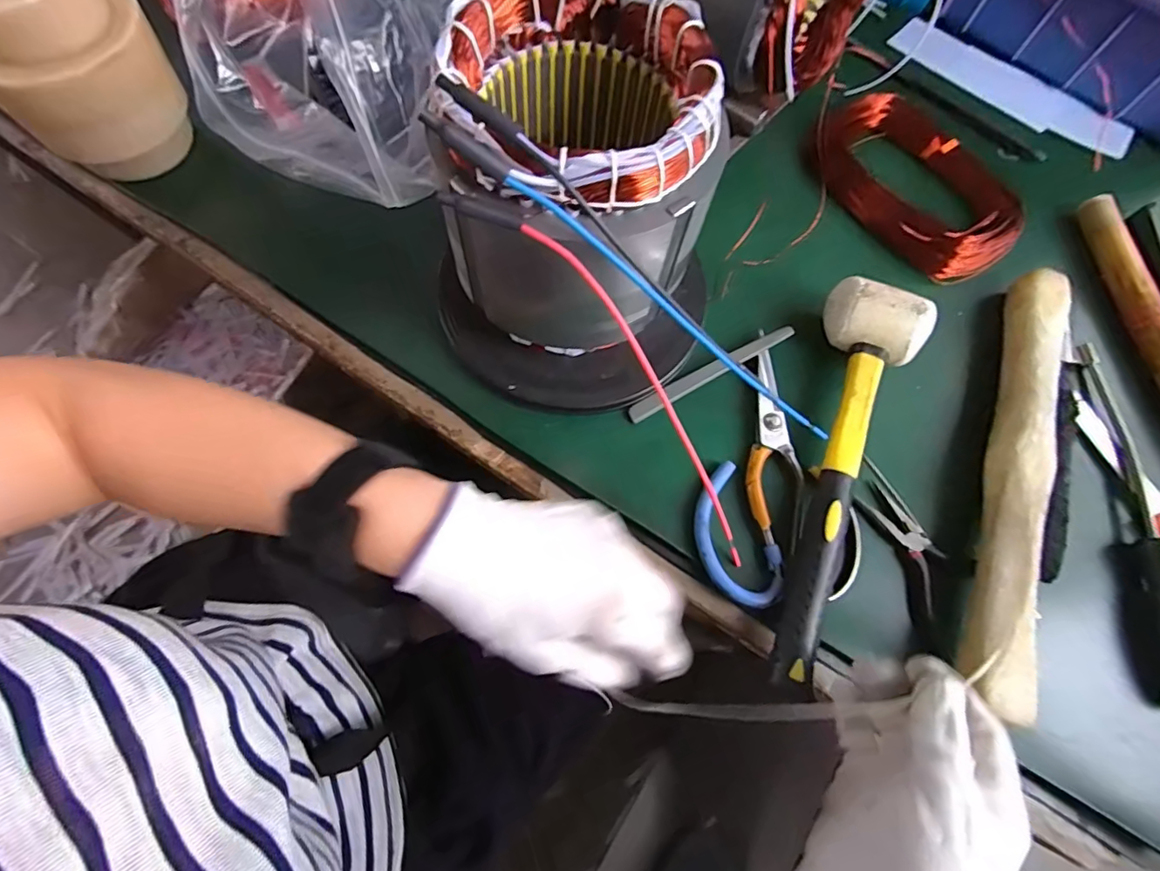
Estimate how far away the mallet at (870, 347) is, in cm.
34.6
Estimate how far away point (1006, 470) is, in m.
0.337
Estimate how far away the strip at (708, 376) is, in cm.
38.4
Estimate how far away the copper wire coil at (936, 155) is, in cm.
45.3
